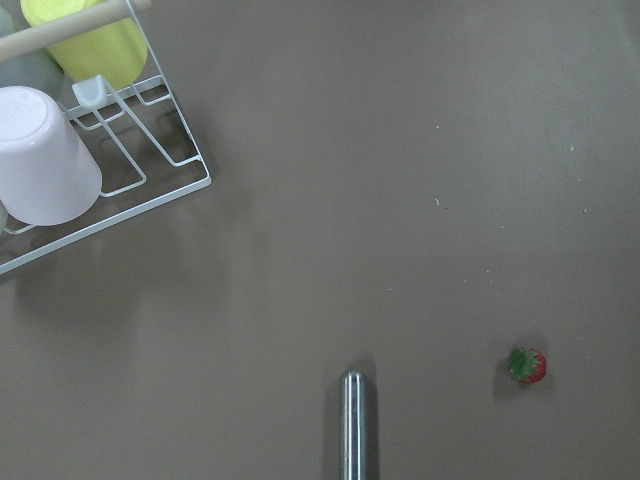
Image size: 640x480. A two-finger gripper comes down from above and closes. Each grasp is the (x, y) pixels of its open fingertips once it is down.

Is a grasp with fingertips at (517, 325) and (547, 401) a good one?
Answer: Yes

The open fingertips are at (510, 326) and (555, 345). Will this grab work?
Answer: No

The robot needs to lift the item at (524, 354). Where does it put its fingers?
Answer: [[497, 365], [547, 368]]

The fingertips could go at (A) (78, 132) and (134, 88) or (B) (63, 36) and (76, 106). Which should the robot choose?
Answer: A

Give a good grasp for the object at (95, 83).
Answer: [[80, 116], [130, 97]]

